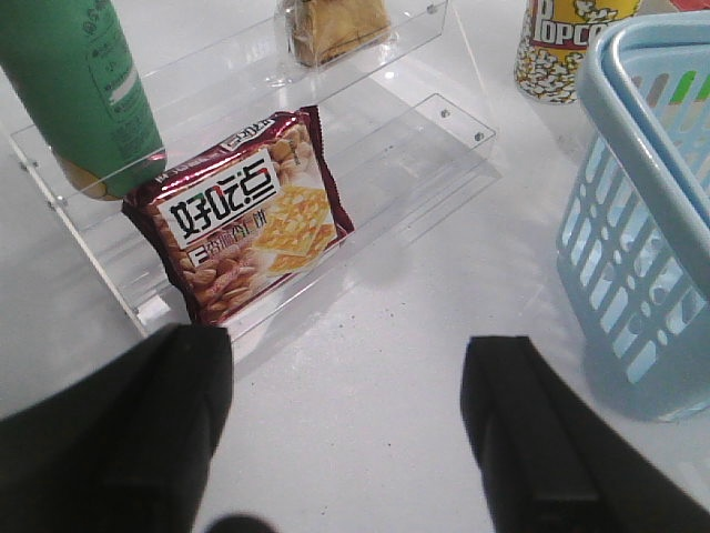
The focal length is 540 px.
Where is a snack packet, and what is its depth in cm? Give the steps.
Position in the image: (242, 217)
Edges: (163, 265), (326, 166)
Span in the image = √((326 − 163)² + (265 − 166)²) = 191 px
Actual span ≈ 13.4 cm
Depth = focal length × actual span ÷ span in the image = 540 × 13.4 ÷ 191 = 37.9 cm
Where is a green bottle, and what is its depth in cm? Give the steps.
Position in the image: (64, 54)
Edges: (27, 110), (136, 72)
Span in the image = √((136 − 27)² + (110 − 72)²) = 115 px
Actual span ≈ 6.2 cm
Depth = focal length × actual span ÷ span in the image = 540 × 6.2 ÷ 115 = 29.1 cm
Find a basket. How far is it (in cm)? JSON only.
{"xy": [635, 230], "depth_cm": 32.4}
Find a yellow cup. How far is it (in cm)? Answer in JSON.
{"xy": [560, 28], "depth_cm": 50.6}
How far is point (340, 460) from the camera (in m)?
0.362
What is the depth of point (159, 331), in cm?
10.8
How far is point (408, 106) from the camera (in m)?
0.575
